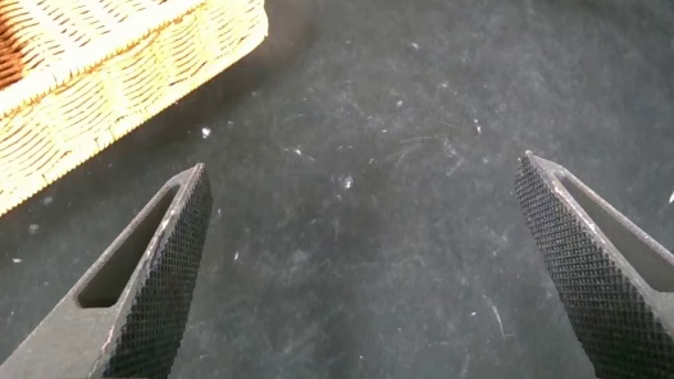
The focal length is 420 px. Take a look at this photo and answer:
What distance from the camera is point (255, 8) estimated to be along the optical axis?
0.247m

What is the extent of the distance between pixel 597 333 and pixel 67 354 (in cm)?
10.0

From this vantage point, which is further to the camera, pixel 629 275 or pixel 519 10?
pixel 519 10

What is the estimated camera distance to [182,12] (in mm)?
198

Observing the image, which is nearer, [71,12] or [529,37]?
[71,12]

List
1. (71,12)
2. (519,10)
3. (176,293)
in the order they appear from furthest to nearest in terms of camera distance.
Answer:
(519,10) → (71,12) → (176,293)

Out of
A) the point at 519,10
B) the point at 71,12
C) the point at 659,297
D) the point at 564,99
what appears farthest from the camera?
the point at 519,10

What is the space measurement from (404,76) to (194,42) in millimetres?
140

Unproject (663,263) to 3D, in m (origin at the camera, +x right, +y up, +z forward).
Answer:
(0.063, -0.014, 0.080)

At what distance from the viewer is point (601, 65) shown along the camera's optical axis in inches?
12.77

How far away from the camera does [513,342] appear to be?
227mm

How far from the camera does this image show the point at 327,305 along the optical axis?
21.8 centimetres

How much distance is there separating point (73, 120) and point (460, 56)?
0.825ft

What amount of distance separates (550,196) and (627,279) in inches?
1.13

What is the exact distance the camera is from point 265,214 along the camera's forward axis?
23.3cm

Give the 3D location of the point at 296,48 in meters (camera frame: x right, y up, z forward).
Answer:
(-0.028, 0.097, 0.282)

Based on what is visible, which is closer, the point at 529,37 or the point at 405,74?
the point at 405,74

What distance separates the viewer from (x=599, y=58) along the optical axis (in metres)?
0.327

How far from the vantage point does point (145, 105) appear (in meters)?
0.233

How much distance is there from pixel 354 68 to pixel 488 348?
0.192m

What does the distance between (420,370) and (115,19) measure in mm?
275

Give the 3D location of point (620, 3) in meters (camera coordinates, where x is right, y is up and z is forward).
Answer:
(0.245, 0.161, 0.357)

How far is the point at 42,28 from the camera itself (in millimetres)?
245
